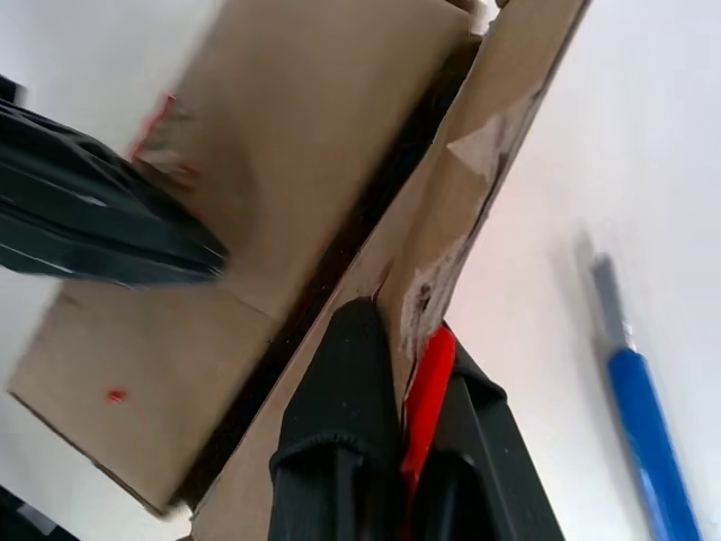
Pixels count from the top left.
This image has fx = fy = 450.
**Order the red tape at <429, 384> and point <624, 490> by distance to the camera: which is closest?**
the red tape at <429, 384>

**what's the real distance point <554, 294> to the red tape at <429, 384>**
about 0.149 m

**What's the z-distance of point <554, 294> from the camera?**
about 0.187 m

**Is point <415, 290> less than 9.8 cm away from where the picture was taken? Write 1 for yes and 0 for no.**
1

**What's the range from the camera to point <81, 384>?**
about 0.118 m

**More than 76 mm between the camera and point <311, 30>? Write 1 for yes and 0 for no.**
1

